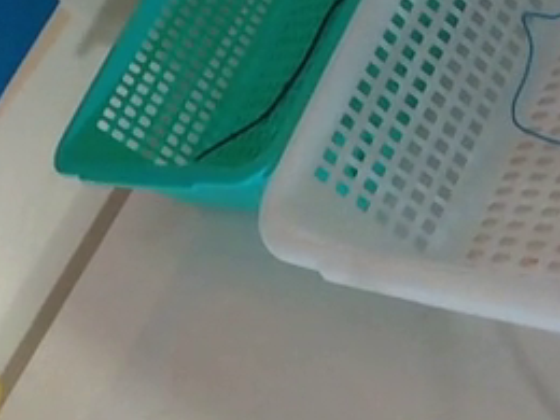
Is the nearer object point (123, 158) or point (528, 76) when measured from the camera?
point (528, 76)

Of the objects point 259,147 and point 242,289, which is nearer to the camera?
point 242,289

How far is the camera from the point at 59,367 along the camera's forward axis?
0.674 metres

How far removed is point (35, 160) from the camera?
744 mm

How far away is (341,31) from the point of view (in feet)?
1.510

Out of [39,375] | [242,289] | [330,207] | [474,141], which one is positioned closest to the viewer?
[330,207]

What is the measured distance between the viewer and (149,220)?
0.699 metres

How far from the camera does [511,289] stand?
0.304 m

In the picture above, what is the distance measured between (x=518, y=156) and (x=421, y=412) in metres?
0.147

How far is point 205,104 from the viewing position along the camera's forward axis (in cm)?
69.1

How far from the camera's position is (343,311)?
500 mm

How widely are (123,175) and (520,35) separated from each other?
0.249m

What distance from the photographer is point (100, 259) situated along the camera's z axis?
2.359ft

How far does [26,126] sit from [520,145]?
0.438 meters

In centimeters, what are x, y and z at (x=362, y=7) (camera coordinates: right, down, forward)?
(4.1, -10.4, 45.4)

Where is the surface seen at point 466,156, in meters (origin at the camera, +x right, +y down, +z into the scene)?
(0.099, -0.028, 0.476)

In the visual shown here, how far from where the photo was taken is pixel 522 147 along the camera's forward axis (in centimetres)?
47.3

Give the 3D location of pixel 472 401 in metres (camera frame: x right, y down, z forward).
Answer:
(0.091, 0.092, 0.413)

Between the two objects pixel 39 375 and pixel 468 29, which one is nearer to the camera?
pixel 468 29

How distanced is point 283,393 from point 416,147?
159mm

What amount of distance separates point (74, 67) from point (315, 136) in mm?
390

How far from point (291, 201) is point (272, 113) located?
24.2 centimetres

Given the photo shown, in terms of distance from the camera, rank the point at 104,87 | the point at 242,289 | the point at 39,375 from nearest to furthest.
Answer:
the point at 242,289
the point at 104,87
the point at 39,375
